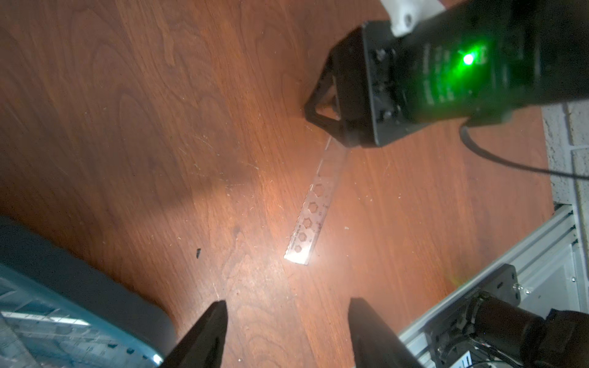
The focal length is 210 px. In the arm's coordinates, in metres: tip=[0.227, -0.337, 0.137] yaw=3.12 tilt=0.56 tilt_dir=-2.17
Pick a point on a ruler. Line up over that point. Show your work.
Ruler: at (322, 189)
Spot straight below the gripper: (251, 241)
Error right in the image ≈ 0.080 m
Error up in the image ≈ 0.048 m
Image right, in the arm's axes = (cos(yaw), sin(yaw)) = (cos(3.12), sin(3.12)) = (-1.000, 0.022)
Image up, in the arm's axes = (-sin(yaw), cos(yaw)) = (-0.022, -1.000)
Move = error right * image right + error up * image up = 0.080 * (-1.000, 0.022) + 0.048 * (-0.022, -1.000) = (-0.081, -0.046) m
New position = tip + move = (0.227, -0.337) + (-0.081, -0.046) = (0.146, -0.383) m
Length of the move = sqrt((-0.081)^2 + (-0.046)^2) = 0.093 m
Lined up already (within 0.02 m)? 0.093 >= 0.02, so no
